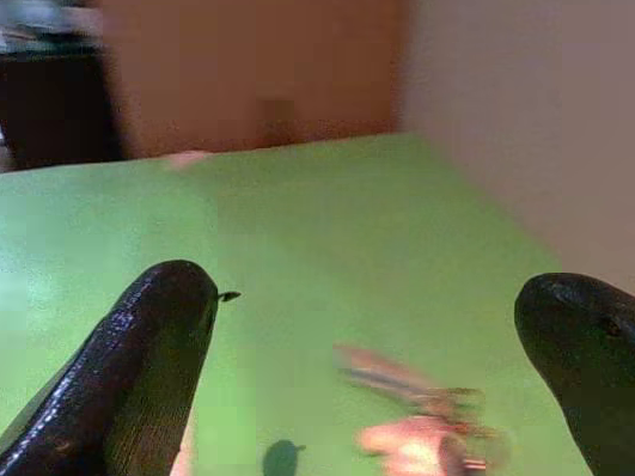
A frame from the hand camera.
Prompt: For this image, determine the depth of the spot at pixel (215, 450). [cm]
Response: ~23.5 centimetres

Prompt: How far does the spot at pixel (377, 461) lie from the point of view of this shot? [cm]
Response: ~22.8 centimetres

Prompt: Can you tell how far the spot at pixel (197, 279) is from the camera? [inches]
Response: ~3.7 inches

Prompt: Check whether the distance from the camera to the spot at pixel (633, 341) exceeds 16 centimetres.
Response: nope

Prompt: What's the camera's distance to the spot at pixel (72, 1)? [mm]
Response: ~891 millimetres

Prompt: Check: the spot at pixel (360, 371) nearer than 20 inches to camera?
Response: yep

